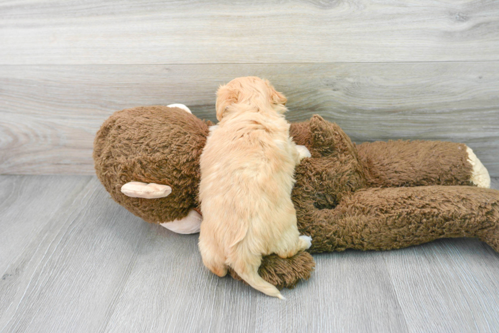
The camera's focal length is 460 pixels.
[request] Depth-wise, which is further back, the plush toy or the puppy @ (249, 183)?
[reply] the plush toy
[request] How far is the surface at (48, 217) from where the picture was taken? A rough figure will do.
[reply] 75 cm
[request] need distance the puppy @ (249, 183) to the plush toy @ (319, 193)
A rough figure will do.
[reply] 13 cm
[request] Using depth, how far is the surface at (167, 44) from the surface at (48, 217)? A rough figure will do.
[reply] 34 cm
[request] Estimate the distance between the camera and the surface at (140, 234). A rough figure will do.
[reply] 70 cm
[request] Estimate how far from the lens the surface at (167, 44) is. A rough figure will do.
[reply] 71 cm
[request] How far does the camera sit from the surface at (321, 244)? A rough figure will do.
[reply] 62 cm
